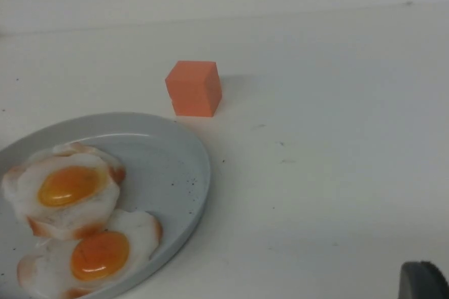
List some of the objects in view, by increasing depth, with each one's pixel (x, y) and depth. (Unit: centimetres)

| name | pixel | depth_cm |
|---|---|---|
| fried egg | [73, 195] | 31.5 |
| orange cube | [194, 87] | 38.9 |

